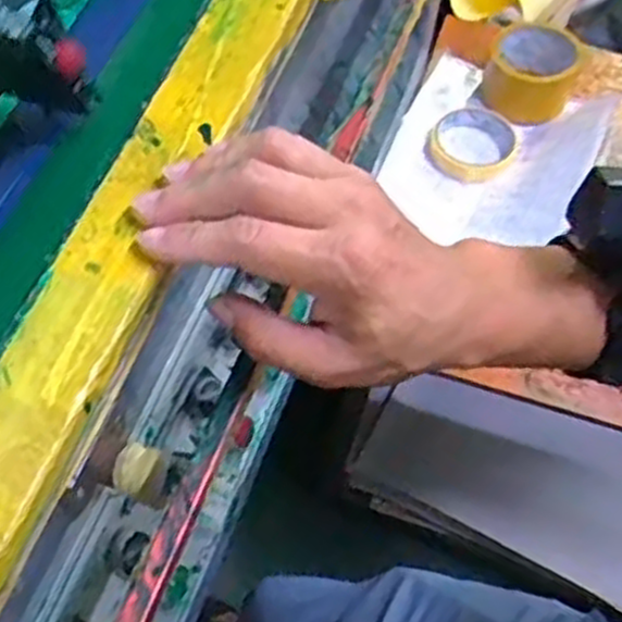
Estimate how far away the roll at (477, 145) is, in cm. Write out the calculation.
Edges: (425, 146), (518, 146)
Real span ≈ 9.8 cm
Span in pixels = 518 - 425 = 93 px
Focal length ≈ 840 px
Depth = focal length * real span / span in pixels = 840 * 9.8 / 93 = 88.5 cm
